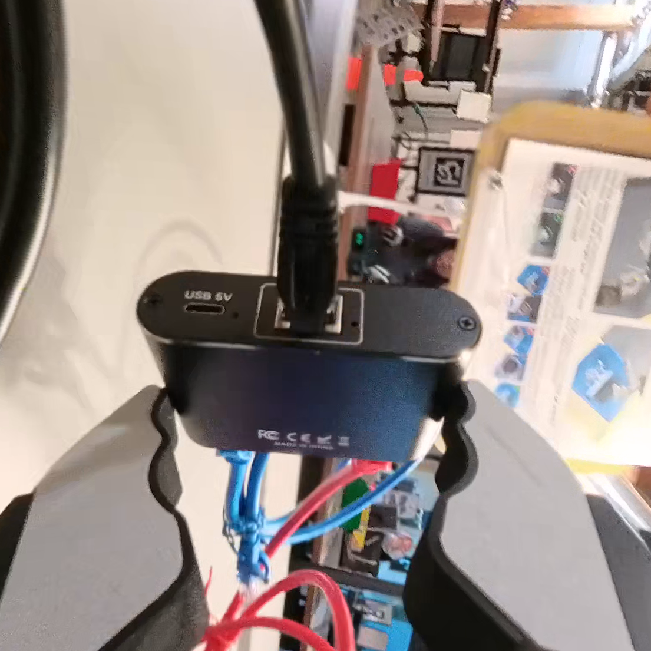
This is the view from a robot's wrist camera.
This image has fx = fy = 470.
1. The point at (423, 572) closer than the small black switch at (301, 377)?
yes
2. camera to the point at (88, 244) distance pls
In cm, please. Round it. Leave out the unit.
18
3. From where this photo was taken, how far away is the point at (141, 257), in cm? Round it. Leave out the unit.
21
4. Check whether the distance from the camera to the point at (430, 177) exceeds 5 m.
no
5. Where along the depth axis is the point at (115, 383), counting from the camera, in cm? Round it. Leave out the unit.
20
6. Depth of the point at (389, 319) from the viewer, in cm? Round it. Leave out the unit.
11
